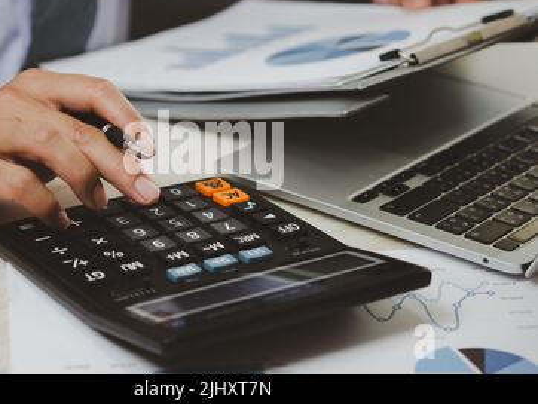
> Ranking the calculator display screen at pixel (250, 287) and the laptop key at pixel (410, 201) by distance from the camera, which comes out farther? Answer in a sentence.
Measured from the camera, the farther of the calculator display screen at pixel (250, 287) and the laptop key at pixel (410, 201) is the laptop key.
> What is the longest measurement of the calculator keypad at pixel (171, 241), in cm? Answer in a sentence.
The longest side of the calculator keypad at pixel (171, 241) is approximately 13.2 centimeters.
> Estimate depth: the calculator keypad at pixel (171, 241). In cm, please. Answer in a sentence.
Relative to the camera, the calculator keypad at pixel (171, 241) sits at a depth of 62.6 centimeters.
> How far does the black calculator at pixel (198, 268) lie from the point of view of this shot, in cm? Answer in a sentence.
From where the picture was taken, the black calculator at pixel (198, 268) is about 60.3 centimeters away.
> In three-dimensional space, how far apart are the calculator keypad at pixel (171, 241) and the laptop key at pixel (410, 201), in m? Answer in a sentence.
The straight-line distance between the calculator keypad at pixel (171, 241) and the laptop key at pixel (410, 201) is 0.133 meters.
